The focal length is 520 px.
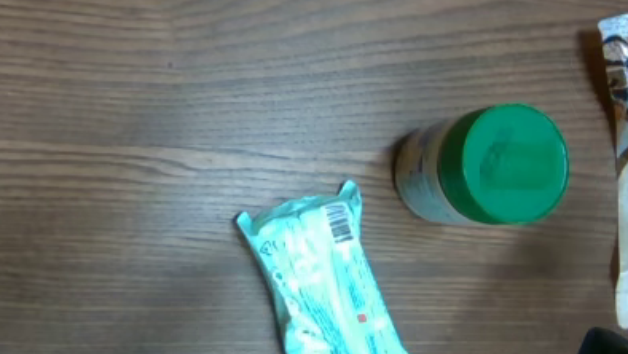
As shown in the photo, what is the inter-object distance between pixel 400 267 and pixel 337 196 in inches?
2.56

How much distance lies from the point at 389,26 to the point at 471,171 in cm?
13.9

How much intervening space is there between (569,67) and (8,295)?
0.416 m

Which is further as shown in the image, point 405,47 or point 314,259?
point 405,47

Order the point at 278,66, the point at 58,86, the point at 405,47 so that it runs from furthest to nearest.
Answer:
the point at 405,47, the point at 278,66, the point at 58,86

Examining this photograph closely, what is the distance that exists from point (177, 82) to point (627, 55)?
32.5cm

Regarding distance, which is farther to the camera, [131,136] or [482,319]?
[482,319]

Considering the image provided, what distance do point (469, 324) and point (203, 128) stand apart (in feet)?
0.739

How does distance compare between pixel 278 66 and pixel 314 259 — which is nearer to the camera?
pixel 314 259

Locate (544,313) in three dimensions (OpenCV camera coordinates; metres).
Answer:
(0.163, 0.097, 0.384)

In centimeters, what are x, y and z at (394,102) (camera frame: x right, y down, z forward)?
(5.4, -5.1, 36.3)

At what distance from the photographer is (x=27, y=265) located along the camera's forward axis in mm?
290

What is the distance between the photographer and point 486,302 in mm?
372

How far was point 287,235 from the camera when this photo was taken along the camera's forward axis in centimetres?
31.3

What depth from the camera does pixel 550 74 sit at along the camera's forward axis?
0.399m

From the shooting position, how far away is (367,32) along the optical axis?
0.361m

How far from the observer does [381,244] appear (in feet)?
1.159

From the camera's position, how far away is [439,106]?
372 millimetres

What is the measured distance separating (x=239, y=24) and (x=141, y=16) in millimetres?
63

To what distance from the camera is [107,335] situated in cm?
30.0

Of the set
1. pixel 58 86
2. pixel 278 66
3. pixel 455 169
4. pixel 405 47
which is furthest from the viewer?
pixel 405 47

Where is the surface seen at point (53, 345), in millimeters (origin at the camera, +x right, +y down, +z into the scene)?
(-154, 99, 291)

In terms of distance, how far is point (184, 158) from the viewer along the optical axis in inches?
12.59
